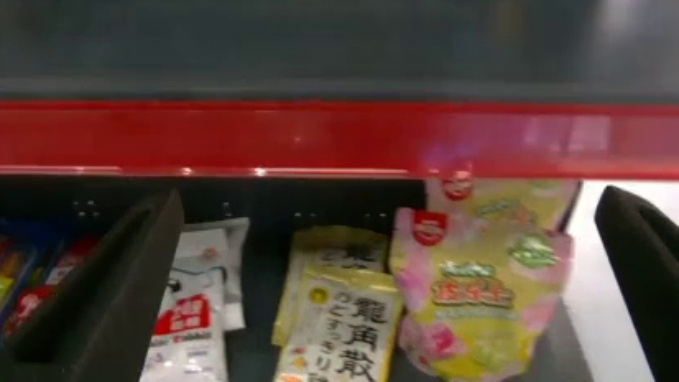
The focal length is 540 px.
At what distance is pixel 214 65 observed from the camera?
0.311m

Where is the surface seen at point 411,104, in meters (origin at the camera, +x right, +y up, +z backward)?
(0.038, 0.044, -0.280)

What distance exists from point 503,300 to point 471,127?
1.008 ft

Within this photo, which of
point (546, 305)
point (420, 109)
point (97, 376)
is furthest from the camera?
point (546, 305)

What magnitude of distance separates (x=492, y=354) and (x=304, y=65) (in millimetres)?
408

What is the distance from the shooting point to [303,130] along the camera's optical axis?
0.284 metres

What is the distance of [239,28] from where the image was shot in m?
0.349

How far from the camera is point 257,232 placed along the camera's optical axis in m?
0.781

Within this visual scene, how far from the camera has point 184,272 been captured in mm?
672

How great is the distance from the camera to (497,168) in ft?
0.940

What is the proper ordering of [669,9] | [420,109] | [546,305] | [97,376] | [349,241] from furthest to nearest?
[349,241] → [546,305] → [669,9] → [420,109] → [97,376]

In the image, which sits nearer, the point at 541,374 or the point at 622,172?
the point at 622,172

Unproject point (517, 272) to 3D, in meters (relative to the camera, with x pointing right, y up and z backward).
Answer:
(0.173, -0.080, -0.516)

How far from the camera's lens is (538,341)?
649 mm

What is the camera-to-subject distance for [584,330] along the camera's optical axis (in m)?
1.229

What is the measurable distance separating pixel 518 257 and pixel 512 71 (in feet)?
0.879

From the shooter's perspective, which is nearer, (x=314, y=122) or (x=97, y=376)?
(x=97, y=376)

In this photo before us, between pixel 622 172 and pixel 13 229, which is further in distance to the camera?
pixel 13 229

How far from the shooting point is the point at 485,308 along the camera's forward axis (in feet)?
1.790

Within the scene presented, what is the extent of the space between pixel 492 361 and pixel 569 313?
779 millimetres

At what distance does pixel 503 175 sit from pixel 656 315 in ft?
0.630

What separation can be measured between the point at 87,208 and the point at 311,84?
1.985ft

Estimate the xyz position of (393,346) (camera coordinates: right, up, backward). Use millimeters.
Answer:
(66, -187, -637)
